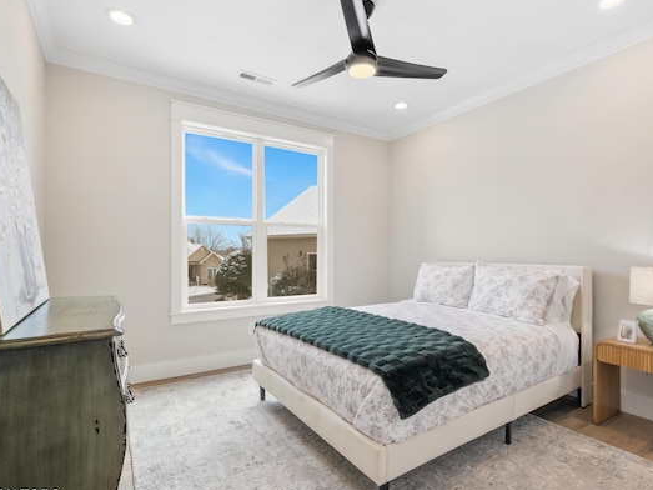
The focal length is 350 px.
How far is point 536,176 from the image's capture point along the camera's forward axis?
3.25 m

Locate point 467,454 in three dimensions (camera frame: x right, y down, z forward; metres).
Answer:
(0.87, 1.29, 2.09)

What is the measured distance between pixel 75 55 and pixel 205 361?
294 cm

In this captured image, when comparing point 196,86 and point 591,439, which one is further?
point 196,86

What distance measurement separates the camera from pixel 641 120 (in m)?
2.56

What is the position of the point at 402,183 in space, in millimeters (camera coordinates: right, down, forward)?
(1054, -841, 4798)

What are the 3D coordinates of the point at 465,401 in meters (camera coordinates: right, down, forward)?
(0.79, 0.88, 1.93)

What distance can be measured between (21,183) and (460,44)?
309 cm

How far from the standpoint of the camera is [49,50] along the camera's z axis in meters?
3.00

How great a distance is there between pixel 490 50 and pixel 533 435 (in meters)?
2.98

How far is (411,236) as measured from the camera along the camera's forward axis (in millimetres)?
4650

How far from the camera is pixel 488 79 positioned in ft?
11.1

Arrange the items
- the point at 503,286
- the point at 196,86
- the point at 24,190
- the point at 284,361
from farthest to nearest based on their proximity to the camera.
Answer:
the point at 196,86, the point at 503,286, the point at 284,361, the point at 24,190

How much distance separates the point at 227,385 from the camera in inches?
129

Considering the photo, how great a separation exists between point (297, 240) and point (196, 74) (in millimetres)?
2009

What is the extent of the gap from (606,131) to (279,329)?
3038mm

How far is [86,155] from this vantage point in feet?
10.5

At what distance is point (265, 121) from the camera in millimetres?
4017

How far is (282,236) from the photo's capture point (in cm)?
427

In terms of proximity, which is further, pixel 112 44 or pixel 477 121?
pixel 477 121

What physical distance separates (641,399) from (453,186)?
257 centimetres

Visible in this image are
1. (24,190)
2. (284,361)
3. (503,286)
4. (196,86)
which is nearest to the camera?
(24,190)
